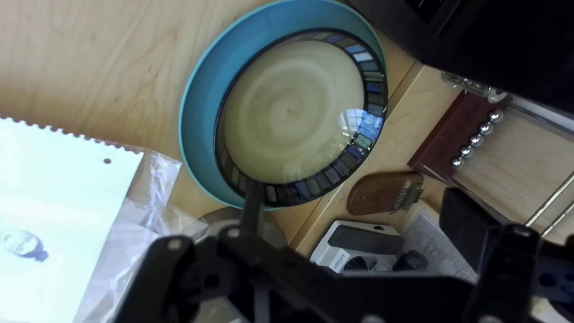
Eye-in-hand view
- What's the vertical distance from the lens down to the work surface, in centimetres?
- The camera is at 31.4 cm.
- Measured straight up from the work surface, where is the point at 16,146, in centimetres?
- It's 2.7 cm up.
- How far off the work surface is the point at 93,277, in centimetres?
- It's 4.2 cm up.
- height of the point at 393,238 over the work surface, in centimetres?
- Its height is 4.3 cm.
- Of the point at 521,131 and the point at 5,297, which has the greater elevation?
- It's the point at 521,131.
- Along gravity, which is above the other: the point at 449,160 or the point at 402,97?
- The point at 449,160 is higher.
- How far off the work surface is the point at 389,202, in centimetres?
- Its height is 1.6 cm.
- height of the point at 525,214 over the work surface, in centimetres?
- It's 14.7 cm up.
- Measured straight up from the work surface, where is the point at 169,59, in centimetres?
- It's 0.0 cm up.
